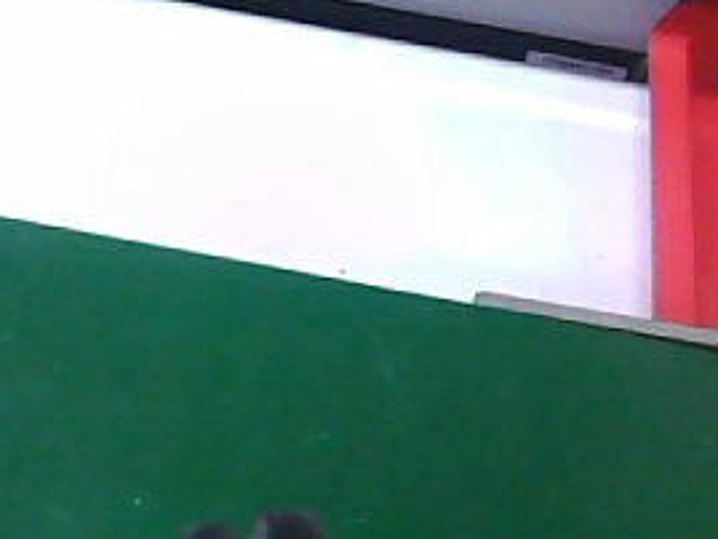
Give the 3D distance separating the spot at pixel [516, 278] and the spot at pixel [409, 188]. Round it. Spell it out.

two inches

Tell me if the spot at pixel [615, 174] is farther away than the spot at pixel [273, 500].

yes

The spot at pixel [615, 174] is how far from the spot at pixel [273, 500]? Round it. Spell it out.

nine inches

